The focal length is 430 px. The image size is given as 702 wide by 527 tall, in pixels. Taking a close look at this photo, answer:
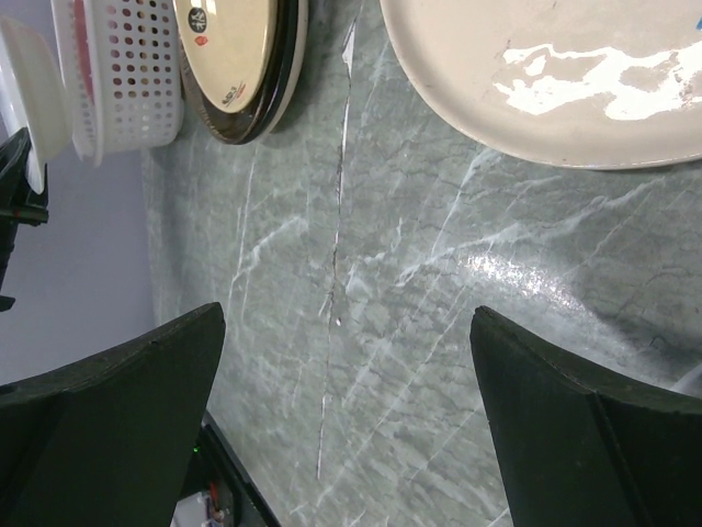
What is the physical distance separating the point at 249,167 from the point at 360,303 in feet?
0.542

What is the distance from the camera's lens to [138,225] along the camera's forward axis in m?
0.694

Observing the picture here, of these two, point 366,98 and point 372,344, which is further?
point 372,344

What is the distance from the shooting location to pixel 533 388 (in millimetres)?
92

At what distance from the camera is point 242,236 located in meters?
0.385

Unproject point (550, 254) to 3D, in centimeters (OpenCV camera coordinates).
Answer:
(7.2, -0.3, 16.2)

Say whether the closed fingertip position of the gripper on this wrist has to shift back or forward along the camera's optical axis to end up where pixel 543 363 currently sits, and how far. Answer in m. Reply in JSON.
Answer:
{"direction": "back", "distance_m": 0.058}

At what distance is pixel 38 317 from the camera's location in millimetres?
655

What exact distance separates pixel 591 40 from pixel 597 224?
5.9 centimetres

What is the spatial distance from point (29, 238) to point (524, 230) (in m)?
0.701

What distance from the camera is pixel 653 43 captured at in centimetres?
12.1

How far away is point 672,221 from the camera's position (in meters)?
0.130

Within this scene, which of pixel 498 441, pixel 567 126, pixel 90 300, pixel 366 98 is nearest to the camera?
pixel 498 441

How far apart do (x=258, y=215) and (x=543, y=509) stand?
1.002 ft

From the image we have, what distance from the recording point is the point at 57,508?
0.073m

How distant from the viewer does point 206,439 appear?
1.806 ft

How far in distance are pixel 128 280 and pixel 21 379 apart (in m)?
0.216

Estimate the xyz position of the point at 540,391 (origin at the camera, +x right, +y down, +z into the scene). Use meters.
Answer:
(0.038, 0.027, 0.089)

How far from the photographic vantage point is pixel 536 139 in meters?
0.148

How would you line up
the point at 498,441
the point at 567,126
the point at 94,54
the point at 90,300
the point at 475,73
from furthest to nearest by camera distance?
1. the point at 90,300
2. the point at 94,54
3. the point at 475,73
4. the point at 567,126
5. the point at 498,441

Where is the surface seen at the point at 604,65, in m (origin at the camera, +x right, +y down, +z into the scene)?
(0.075, -0.060, 0.131)

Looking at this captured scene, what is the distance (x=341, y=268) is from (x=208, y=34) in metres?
0.204

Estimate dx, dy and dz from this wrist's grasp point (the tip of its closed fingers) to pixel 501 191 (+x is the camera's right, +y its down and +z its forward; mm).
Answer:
(63, -47, 25)

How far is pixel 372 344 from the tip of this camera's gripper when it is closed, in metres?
0.113

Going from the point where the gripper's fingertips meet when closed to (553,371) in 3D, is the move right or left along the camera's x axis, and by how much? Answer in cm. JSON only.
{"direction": "right", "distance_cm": 4.5}

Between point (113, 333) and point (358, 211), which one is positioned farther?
point (113, 333)

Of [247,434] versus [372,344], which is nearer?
[372,344]
